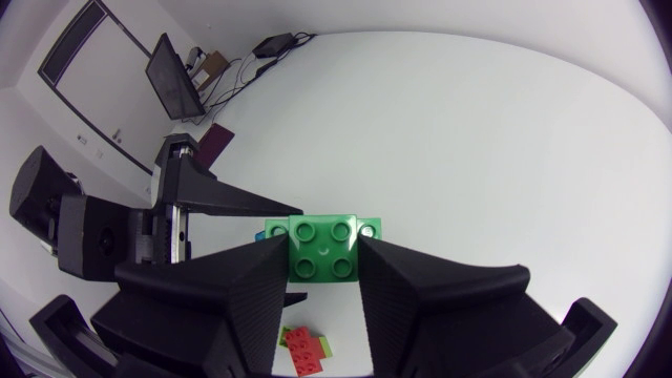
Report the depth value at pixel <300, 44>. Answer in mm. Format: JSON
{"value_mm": 872}
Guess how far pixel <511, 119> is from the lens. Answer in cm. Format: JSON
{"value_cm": 29.5}
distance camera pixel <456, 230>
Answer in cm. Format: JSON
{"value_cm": 26.8}
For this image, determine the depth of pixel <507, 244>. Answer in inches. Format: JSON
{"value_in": 8.7}
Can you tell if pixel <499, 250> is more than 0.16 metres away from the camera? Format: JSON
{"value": true}
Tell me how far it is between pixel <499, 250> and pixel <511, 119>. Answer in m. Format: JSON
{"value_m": 0.216}
